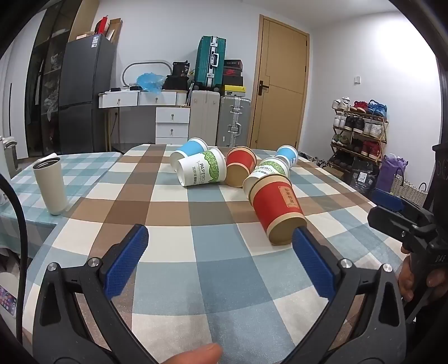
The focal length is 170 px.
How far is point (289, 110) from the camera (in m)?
2.624
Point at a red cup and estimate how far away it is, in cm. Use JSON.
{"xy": [273, 198], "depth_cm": 23.8}
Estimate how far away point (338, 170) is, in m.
1.647
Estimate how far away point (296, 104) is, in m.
2.623
